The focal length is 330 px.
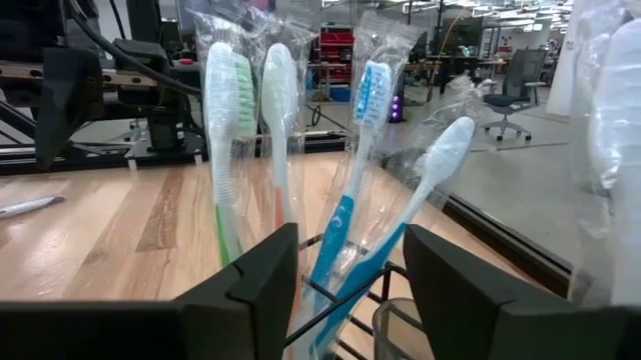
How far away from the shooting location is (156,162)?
0.56 m

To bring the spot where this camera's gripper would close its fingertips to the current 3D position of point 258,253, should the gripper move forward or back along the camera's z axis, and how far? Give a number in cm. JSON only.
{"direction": "back", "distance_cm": 2.8}

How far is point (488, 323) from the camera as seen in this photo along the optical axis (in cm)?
6.0

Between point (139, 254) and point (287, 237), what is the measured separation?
11.48 inches

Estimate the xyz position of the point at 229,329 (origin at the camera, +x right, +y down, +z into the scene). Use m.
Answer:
(-0.014, 0.023, 0.049)

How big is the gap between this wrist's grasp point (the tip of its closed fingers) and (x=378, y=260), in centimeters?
3.1

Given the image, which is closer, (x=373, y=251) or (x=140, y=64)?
(x=373, y=251)

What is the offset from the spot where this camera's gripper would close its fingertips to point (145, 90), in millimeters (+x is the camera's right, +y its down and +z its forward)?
(-162, -97, 170)

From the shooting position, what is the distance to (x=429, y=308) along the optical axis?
8.5 centimetres

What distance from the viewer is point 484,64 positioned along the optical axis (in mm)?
4739

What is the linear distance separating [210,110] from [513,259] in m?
0.32

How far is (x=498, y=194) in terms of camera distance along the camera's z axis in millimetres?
2630

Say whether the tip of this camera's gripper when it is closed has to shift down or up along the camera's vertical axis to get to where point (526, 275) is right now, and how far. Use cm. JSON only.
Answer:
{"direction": "down", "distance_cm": 7.0}

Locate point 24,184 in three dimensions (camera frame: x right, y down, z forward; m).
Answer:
(-0.442, 0.006, 0.481)

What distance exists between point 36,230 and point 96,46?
10.00 inches

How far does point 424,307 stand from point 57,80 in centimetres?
25.5

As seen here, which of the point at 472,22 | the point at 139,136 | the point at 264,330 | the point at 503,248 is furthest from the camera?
the point at 472,22

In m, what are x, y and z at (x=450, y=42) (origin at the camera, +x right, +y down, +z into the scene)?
(1.927, -2.050, 4.784)

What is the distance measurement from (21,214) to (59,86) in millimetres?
289

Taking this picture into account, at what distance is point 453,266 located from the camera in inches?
2.88

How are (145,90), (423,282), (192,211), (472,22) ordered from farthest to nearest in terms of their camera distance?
(472,22), (192,211), (145,90), (423,282)

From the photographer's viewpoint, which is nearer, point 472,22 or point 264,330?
point 264,330

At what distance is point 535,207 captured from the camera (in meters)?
2.42

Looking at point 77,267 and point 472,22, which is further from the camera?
point 472,22

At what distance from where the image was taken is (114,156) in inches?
21.79

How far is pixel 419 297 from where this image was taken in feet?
0.30

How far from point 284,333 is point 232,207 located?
0.04 meters
